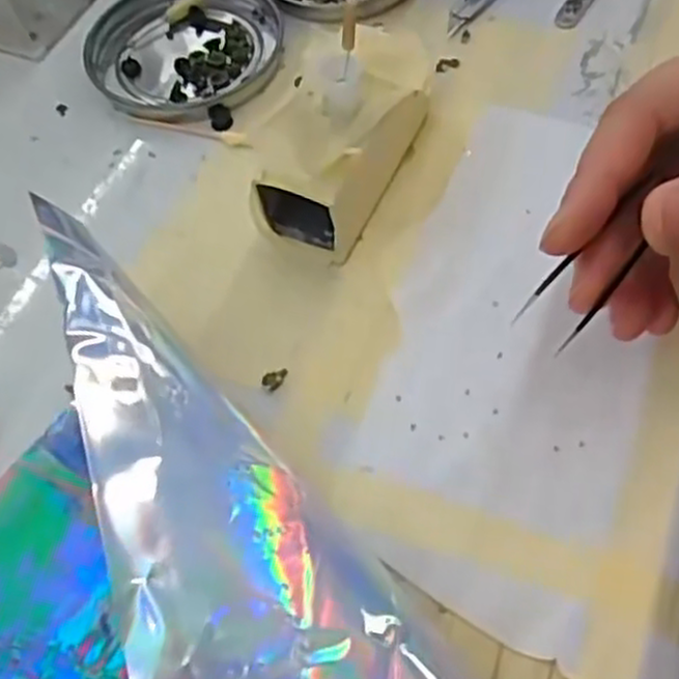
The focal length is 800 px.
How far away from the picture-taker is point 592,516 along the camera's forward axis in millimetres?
222

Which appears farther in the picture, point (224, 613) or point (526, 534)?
point (526, 534)

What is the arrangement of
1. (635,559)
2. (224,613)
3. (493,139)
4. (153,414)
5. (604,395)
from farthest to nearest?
(493,139) → (604,395) → (635,559) → (153,414) → (224,613)

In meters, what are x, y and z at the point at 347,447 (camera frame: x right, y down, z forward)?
(0.003, 0.033, 0.241)

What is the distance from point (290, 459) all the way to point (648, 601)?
10.9cm

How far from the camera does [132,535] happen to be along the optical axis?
0.560ft

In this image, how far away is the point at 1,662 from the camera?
0.733 feet

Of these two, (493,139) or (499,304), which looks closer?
(499,304)

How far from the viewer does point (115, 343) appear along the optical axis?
200mm

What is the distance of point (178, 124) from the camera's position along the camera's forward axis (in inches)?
12.51

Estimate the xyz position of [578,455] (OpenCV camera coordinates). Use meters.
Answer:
(0.072, 0.035, 0.231)

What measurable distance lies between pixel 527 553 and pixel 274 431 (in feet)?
0.274

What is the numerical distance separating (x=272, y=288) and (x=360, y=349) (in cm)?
4.0

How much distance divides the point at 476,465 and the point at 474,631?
0.047 metres

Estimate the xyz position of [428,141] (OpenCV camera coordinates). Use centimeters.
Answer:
(3.5, -7.6, 30.3)

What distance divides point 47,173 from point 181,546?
0.200 m

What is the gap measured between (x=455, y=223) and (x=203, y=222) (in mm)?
91

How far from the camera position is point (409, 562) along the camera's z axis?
0.220 metres

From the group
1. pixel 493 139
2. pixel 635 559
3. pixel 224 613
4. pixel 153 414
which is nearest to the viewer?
pixel 224 613

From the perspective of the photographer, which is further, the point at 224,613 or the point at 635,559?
the point at 635,559

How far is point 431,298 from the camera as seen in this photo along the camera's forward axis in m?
0.266

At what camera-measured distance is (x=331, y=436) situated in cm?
24.4

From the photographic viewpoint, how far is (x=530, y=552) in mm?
219
